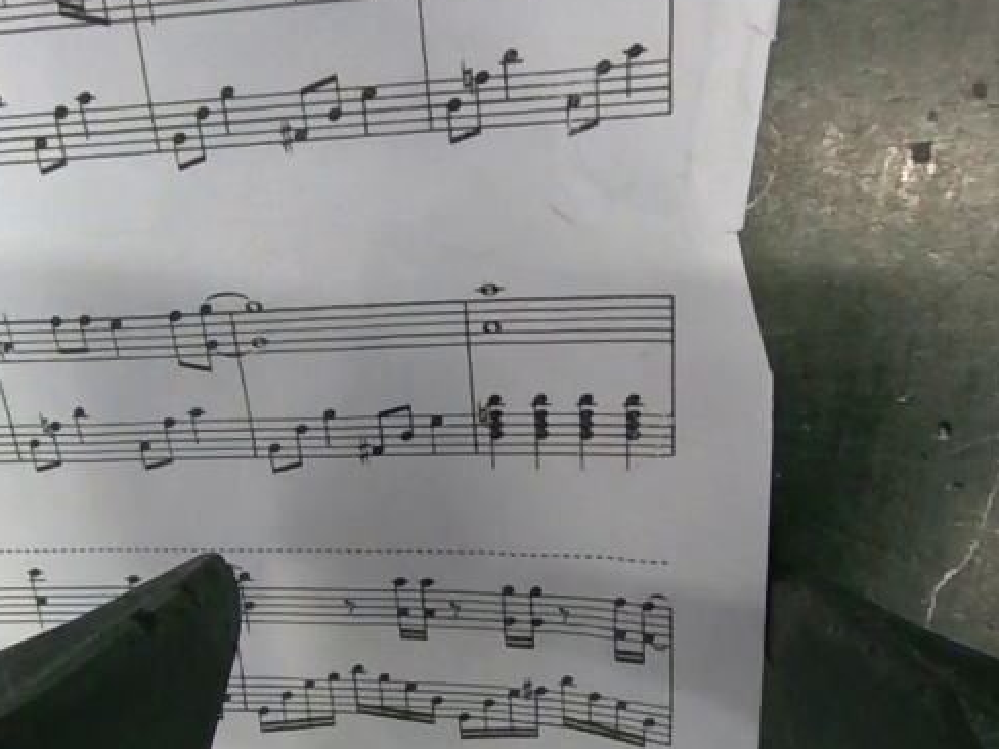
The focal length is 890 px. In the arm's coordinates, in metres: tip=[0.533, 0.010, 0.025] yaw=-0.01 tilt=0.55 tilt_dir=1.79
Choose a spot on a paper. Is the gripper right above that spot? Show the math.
Paper: at (181, 265)
Where the gripper would land: (505, 552)
Error right in the picture: about -0.054 m
Error up in the picture: about 0.049 m
Picture right, in the arm's axes = (cos(yaw), sin(yaw)) = (cos(-0.01), sin(-0.01)) = (1.000, -0.010)
Picture up, in the arm's axes = (-sin(yaw), cos(yaw)) = (0.010, 1.000)
Move = error right * picture right + error up * picture up = -0.054 * (1.000, -0.010) + 0.049 * (0.010, 1.000) = (-0.054, 0.050) m
New position = tip + move = (0.533, 0.010) + (-0.054, 0.050) = (0.479, 0.060) m
Length of the move = sqrt((-0.054)^2 + 0.050^2) = 0.074 m
Lined up (within 0.02 m)? 0.074 >= 0.02, so no
